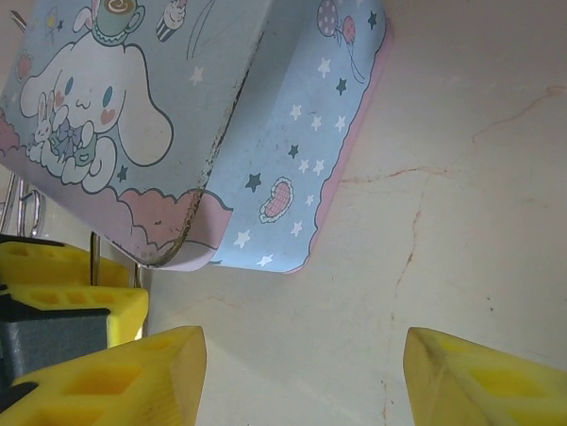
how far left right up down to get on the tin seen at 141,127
Go 54mm to the left and 43mm up.
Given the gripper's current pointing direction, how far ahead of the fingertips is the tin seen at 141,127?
Around 52mm forward.
